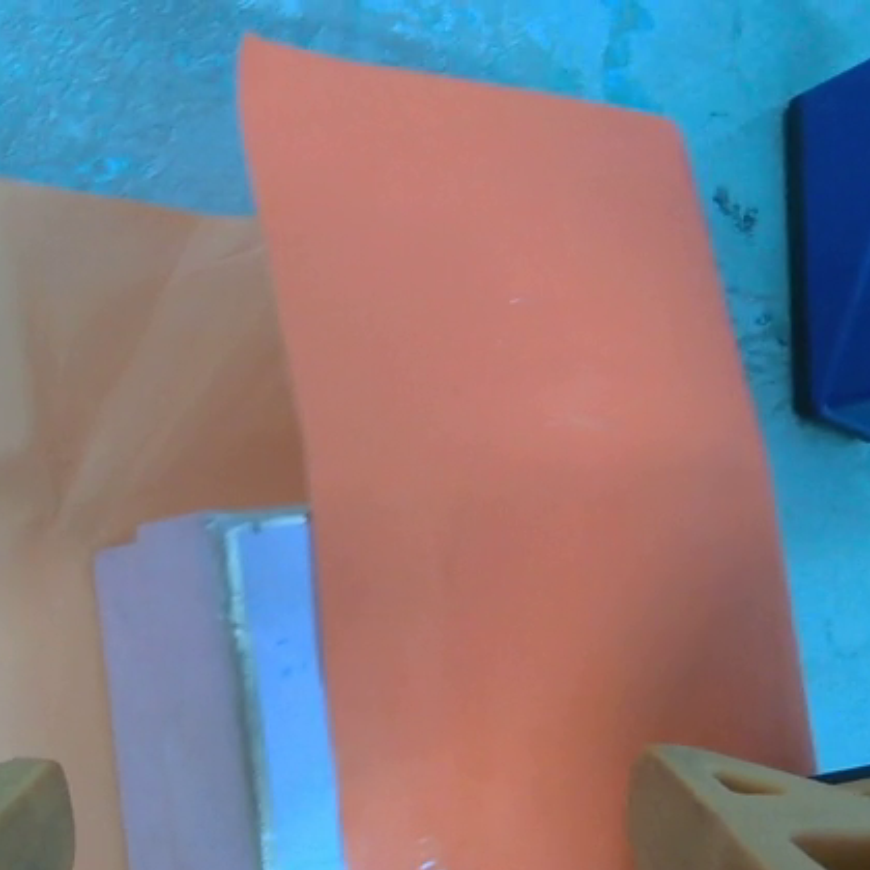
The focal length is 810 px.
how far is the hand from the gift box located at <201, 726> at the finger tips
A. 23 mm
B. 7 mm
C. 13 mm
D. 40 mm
D
